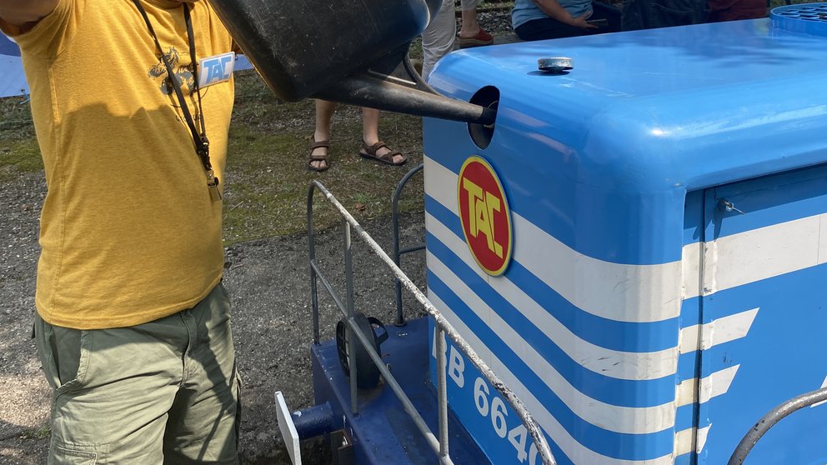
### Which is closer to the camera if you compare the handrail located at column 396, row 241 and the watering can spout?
watering can spout

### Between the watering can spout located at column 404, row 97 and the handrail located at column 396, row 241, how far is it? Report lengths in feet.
3.3

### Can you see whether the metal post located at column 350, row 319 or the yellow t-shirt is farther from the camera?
metal post

